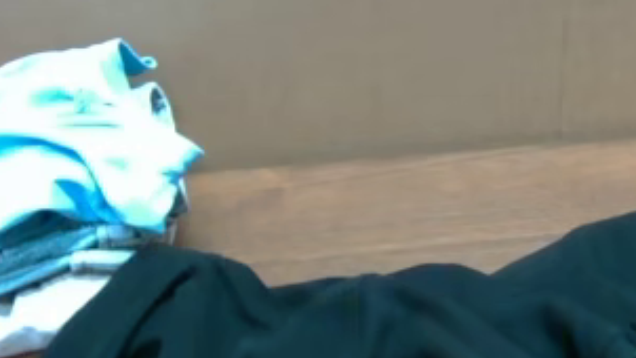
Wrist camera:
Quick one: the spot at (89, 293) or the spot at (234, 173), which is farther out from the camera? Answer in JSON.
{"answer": "spot at (234, 173)"}

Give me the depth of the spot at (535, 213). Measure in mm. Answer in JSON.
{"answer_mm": 499}

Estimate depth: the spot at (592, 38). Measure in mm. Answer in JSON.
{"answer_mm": 586}

